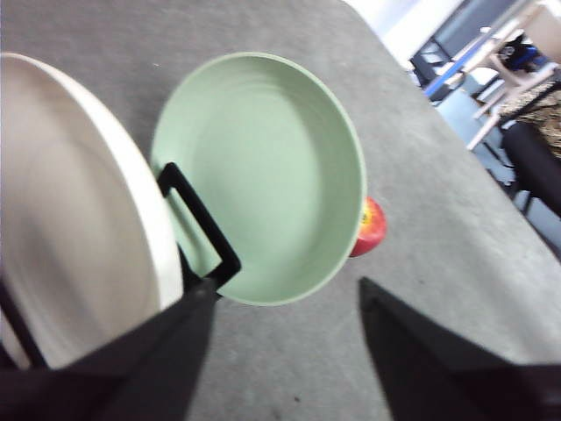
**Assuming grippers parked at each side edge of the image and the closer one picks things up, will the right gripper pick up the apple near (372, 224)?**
yes

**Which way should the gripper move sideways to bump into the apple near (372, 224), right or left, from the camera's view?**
right

